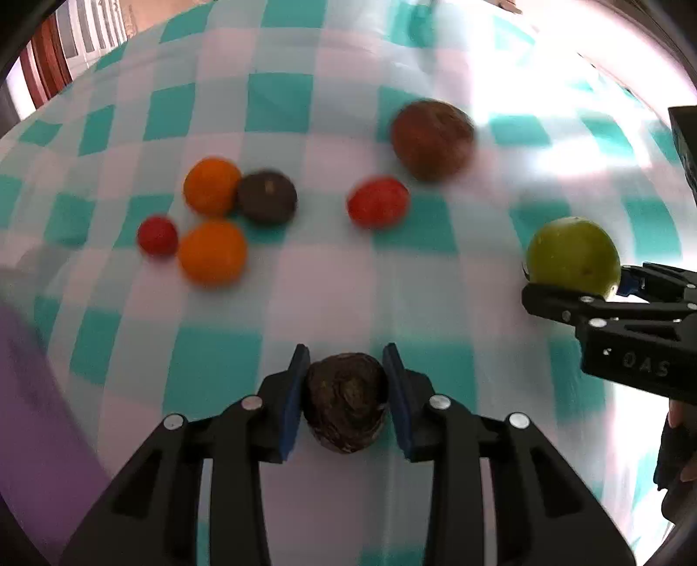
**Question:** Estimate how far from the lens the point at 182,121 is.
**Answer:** 16.6 centimeters

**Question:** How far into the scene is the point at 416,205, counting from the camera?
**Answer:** 18.0 centimeters

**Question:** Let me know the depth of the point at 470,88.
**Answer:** 17.5 centimeters

